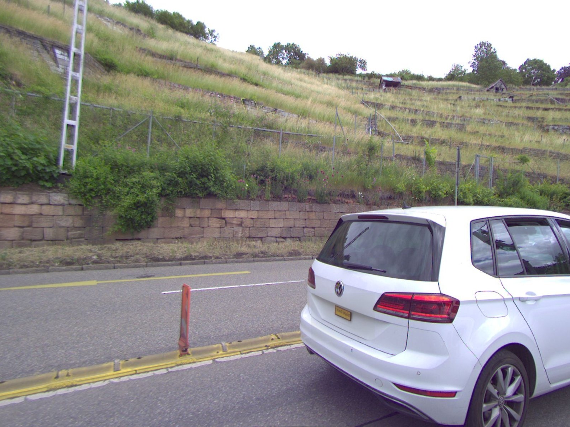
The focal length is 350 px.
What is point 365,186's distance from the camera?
1391 centimetres

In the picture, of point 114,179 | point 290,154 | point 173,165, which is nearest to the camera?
point 114,179

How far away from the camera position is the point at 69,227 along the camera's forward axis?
918cm

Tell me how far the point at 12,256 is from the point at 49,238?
2.86ft

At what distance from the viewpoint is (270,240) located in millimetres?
11736

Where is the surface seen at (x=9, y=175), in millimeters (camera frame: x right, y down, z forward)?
(-6623, -870, 8781)

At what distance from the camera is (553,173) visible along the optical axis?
65.5 ft

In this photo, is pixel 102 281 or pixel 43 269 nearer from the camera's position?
pixel 102 281

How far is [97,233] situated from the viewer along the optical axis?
946 cm

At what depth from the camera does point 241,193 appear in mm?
11431

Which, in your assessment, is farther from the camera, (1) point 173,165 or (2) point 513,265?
(1) point 173,165

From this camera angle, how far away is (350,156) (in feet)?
49.5

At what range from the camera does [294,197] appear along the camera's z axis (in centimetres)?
1234

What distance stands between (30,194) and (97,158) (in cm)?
183

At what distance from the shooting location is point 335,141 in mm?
18975

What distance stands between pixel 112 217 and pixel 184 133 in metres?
6.15

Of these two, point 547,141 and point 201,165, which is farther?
point 547,141

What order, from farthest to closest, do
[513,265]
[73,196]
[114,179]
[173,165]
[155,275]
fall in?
[173,165], [114,179], [73,196], [155,275], [513,265]

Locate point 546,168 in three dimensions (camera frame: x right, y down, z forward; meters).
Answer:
(17.66, -2.92, 22.86)

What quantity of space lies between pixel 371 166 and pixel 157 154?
9.14m

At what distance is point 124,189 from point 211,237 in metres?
2.72

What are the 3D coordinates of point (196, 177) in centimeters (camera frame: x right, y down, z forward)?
(-269, -106, 1079)

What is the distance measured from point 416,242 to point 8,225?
9822mm
